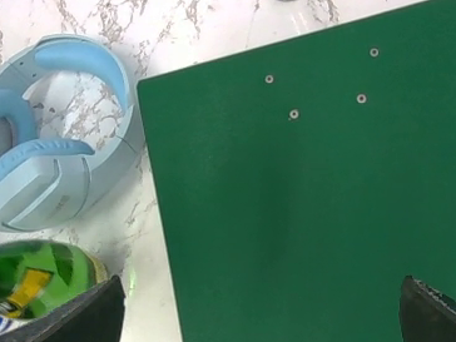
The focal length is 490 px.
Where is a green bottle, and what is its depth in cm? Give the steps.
Pixel: (26, 278)
Edges: (9, 243), (14, 316)
Span in the image = sqrt((14 - 9)**2 + (316 - 243)**2) = 73 px
Real span ~ 5.3 cm
Depth = focal length * real span / span in the image = 490 * 5.3 / 73 = 35.6 cm
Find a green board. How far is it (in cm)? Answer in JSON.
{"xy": [347, 159], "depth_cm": 37.7}
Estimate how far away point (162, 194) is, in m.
0.42
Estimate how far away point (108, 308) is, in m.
0.14
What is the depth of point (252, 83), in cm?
39.3
